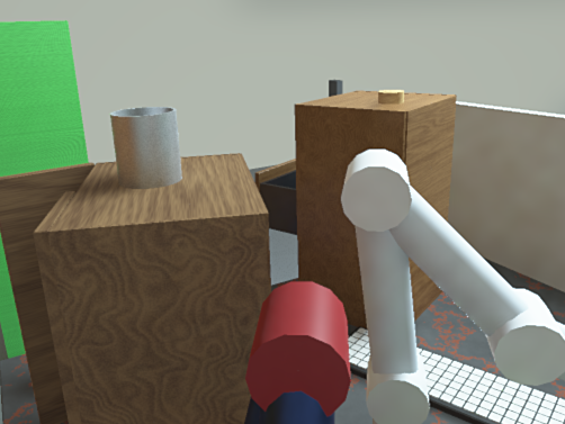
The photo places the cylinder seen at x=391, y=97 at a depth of 99.2 cm.
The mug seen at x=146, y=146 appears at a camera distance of 62.2 cm.
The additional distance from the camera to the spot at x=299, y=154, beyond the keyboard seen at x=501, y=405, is 22.2 cm.
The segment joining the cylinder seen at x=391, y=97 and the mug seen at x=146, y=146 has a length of 54.0 cm.
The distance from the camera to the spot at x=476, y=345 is 102.7 cm.
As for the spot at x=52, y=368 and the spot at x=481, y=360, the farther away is the spot at x=481, y=360.
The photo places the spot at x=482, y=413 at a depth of 82.7 cm.
